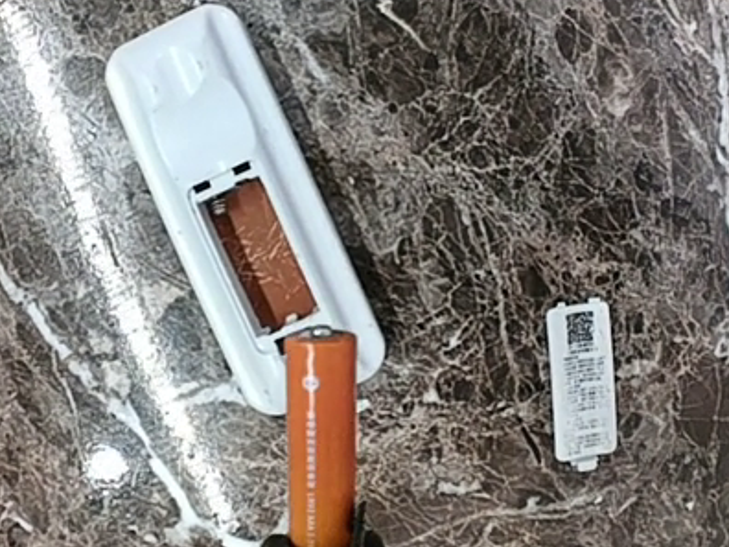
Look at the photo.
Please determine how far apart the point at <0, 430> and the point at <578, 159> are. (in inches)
9.4 in.
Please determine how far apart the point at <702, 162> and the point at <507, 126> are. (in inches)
3.1 in.
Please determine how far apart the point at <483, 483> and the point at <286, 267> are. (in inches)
4.3 in.
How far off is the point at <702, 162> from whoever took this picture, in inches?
8.3 in.
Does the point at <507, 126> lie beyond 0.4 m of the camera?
No.
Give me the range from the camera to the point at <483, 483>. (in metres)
0.223 m.
